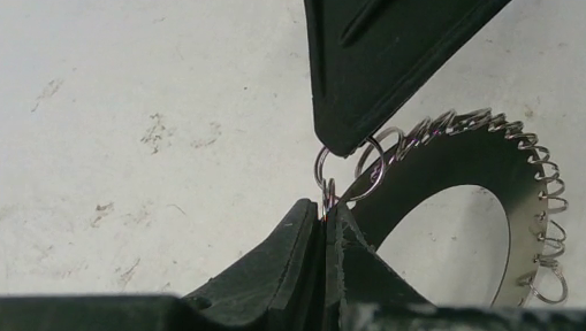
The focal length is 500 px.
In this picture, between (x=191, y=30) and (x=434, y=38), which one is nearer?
(x=434, y=38)

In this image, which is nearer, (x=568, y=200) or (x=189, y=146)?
(x=568, y=200)

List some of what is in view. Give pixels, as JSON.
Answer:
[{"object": "keyring", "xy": [500, 177]}]

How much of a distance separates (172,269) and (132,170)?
3.64 inches

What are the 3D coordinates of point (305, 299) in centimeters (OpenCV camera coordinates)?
(0.3, 2.5, 9.4)

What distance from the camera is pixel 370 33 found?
0.131 m

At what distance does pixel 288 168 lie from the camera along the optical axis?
328mm

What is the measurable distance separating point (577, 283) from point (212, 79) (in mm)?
288

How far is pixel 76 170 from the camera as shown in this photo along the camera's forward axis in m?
0.402

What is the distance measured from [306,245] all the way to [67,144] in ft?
1.202

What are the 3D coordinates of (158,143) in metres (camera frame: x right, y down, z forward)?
(-0.099, -0.017, 0.384)

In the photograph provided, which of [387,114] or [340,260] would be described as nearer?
[340,260]

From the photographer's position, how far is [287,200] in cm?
31.7

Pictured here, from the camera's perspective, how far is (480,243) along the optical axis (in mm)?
259

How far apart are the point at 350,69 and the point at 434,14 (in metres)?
0.029

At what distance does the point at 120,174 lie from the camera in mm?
382

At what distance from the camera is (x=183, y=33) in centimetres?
43.6

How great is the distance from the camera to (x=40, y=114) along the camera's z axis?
0.453 metres
